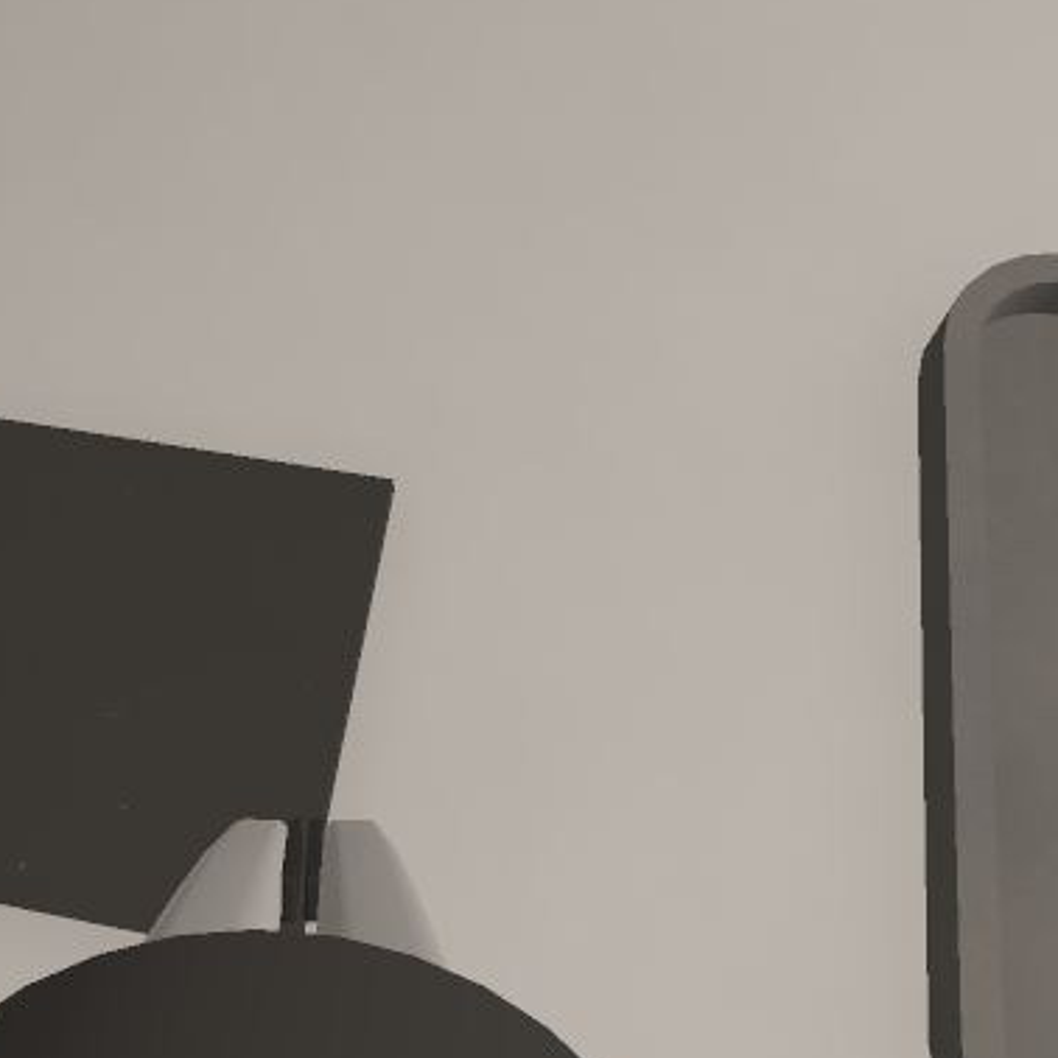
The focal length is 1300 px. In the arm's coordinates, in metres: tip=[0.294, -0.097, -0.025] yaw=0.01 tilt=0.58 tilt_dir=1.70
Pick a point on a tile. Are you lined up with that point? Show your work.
Tile: pixel (104, 670)
Going straight down, the gripper lands at: (346, 888)
Offset right in the image ≈ -0.042 m
Offset up in the image ≈ 0.034 m
Image right, in the arm's axes = (cos(yaw), sin(yaw)) = (cos(0.01), sin(0.01)) = (1.000, 0.010)
Image up, in the arm's axes = (-sin(yaw), cos(yaw)) = (-0.010, 1.000)
Move = offset right · image right + offset up · image up = -0.042 · (1.000, 0.010) + 0.034 · (-0.010, 1.000) = (-0.042, 0.034) m
New position = tip + move = (0.294, -0.097) + (-0.042, 0.034) = (0.252, -0.063) m
Length of the move = √((-0.042)² + 0.034²) = 0.054 m
Lined up (within 0.02 m)? 0.054 ≥ 0.02, so no
